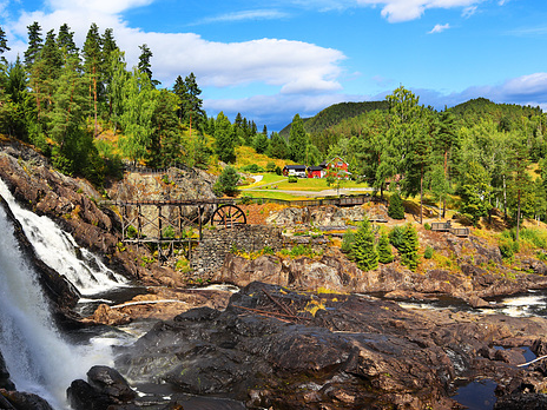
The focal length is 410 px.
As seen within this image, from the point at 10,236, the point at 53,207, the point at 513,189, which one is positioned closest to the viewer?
the point at 10,236

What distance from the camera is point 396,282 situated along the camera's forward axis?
4698 cm

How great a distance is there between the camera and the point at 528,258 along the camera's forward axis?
5364 cm

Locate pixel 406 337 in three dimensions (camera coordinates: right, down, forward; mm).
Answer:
(8020, 8069, 25037)

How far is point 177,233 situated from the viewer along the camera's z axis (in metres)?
55.0

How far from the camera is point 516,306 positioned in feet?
132

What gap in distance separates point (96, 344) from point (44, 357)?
3.65 meters

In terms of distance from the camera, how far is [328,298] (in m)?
31.0

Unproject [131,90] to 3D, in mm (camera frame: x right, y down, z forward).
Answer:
(-24417, -19692, 68879)

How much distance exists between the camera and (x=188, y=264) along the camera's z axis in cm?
4875

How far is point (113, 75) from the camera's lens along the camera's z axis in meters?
71.8

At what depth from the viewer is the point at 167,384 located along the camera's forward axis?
786 inches

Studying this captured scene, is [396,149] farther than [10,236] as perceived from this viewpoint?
Yes

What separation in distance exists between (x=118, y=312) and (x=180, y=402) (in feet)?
40.6

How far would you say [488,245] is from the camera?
53939 mm

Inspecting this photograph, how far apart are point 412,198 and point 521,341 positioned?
172 ft

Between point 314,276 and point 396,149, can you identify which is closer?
point 314,276

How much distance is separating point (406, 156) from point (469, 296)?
2547 centimetres

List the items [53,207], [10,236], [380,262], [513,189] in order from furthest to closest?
[513,189] → [380,262] → [53,207] → [10,236]

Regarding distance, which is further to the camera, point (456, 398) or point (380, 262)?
point (380, 262)

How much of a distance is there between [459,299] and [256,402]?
3156cm

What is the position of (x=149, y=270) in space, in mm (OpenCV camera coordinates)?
(-14212, 7473, 45567)

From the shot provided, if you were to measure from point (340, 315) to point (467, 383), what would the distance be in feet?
27.0
